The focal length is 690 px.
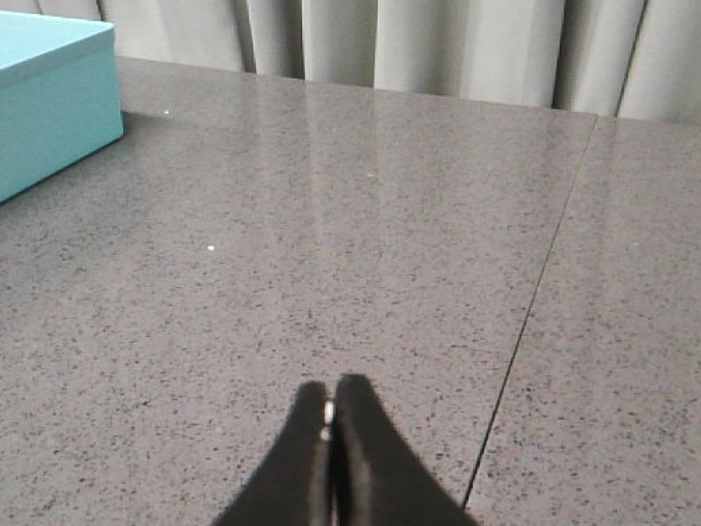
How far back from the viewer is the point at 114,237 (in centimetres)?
49.4

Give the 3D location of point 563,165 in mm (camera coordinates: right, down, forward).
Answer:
(176, -81, 577)

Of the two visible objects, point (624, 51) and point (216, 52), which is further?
point (216, 52)

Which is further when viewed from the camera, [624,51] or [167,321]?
[624,51]

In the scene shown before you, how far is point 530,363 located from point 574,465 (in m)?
0.068

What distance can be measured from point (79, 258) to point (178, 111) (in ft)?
0.901

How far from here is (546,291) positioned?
43.2 cm

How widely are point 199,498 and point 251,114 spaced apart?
0.460 m

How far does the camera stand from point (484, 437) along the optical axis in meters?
0.335

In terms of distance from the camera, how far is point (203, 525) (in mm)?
297

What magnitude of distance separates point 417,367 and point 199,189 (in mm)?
266

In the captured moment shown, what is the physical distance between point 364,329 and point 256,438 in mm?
98

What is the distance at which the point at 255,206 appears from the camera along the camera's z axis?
0.529m

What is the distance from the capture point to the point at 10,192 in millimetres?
539

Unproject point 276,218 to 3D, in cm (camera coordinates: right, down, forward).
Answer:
(-5.5, -3.3, 51.2)

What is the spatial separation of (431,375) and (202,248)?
0.196m

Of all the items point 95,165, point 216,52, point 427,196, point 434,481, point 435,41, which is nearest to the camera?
point 434,481

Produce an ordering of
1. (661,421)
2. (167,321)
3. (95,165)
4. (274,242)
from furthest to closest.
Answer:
(95,165)
(274,242)
(167,321)
(661,421)

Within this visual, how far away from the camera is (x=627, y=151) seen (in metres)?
0.597

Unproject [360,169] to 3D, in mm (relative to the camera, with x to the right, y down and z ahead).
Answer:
(8, -79, 579)

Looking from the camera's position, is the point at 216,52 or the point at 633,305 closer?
the point at 633,305

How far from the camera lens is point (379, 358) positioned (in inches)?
15.04

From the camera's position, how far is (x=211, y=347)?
392 millimetres
